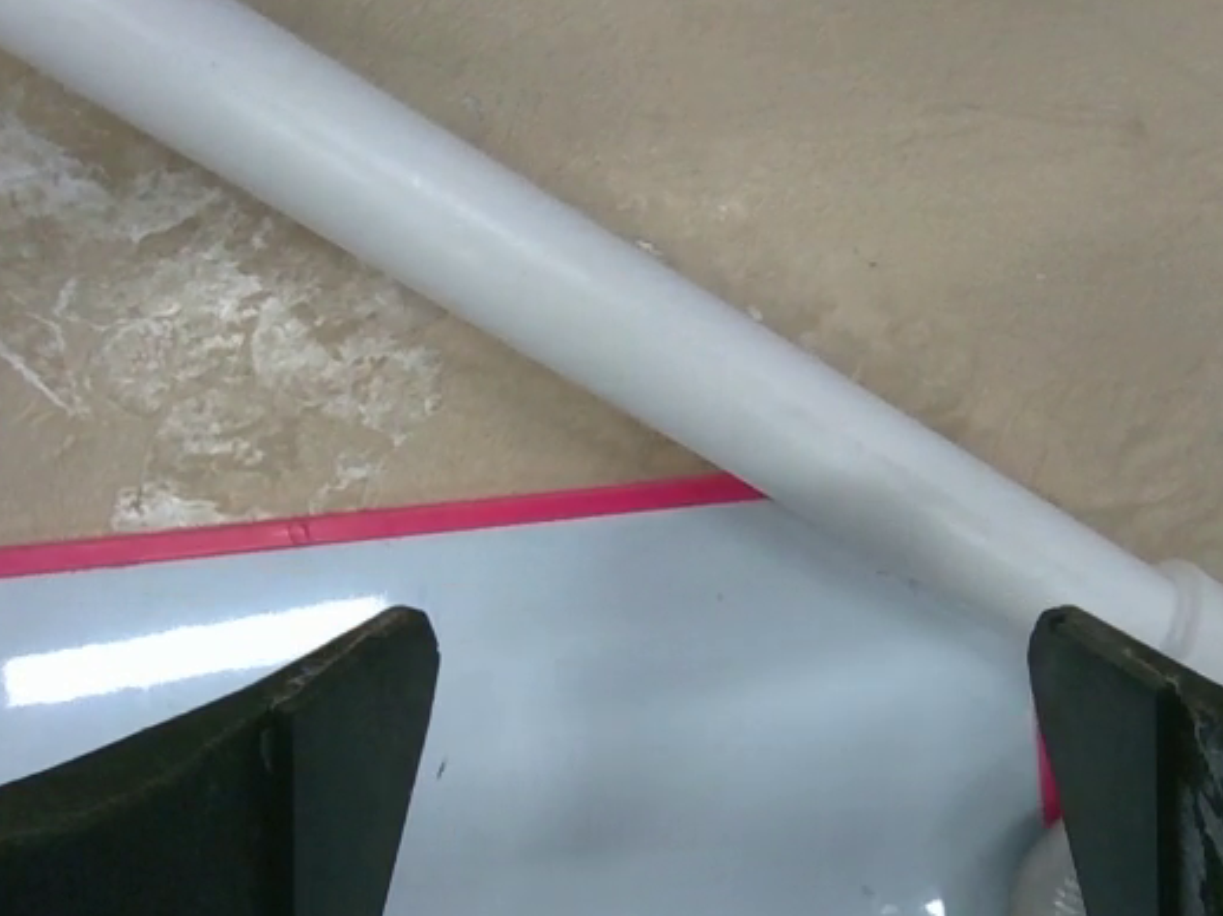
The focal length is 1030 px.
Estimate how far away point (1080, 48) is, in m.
0.22
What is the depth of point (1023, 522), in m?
0.19
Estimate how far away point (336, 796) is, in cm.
11.1
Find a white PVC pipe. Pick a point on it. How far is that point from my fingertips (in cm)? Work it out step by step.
Where the fingertips would meet: at (730, 704), depth ≈ 14.8 cm
White PVC pipe: at (116, 22), depth ≈ 15.1 cm
Forward = object depth - fingertip depth = 15.1 - 14.8 = 0.3 cm
Right of the fingertips ≈ -9.2 cm
Down from the fingertips ≈ -10.1 cm
Distance = √(forward² + right² + down²) = √(0.3² + (-9.2)² + (-10.1)²) = 13.7 cm
